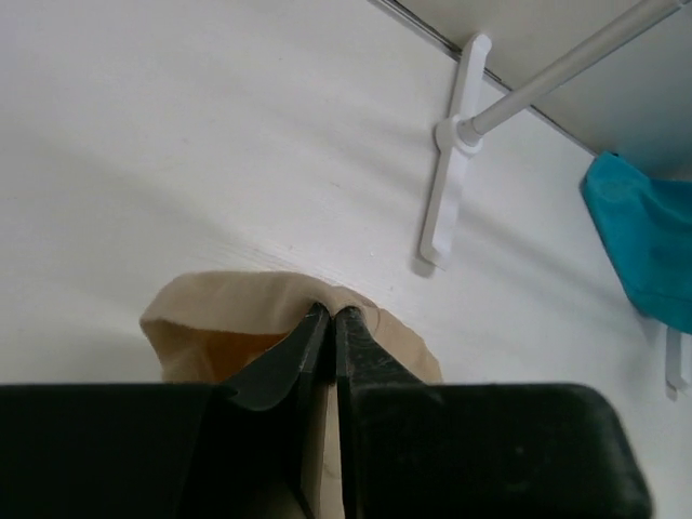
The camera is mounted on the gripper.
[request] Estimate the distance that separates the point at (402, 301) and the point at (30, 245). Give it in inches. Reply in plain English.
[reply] Best guess: 12.7 inches.
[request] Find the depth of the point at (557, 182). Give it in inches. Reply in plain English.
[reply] 25.2 inches, roughly.
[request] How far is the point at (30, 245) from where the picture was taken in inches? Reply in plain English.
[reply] Approximately 11.8 inches.
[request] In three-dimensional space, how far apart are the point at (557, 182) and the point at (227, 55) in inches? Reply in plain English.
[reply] approx 19.6 inches
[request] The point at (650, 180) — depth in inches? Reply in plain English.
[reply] Around 28.8 inches.
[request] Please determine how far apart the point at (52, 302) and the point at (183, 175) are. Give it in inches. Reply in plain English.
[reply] They're about 5.6 inches apart.
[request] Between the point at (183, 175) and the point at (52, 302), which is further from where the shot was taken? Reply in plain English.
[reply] That would be the point at (183, 175).
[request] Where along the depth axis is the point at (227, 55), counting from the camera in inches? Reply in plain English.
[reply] The depth is 16.4 inches.
